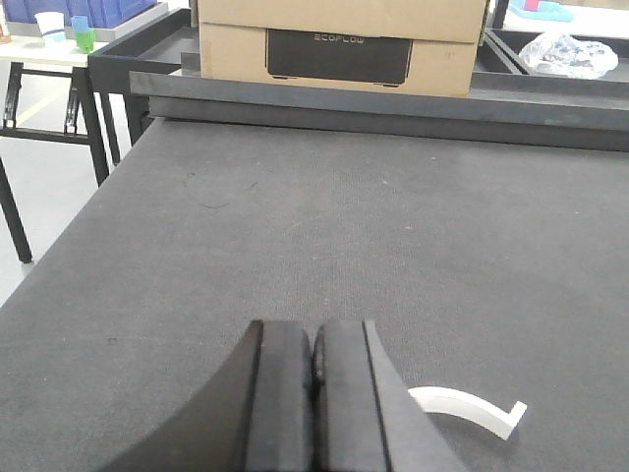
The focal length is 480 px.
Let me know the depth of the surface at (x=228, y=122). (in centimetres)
88.9 centimeters
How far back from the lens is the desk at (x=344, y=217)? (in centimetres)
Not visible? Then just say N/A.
64.9 centimeters
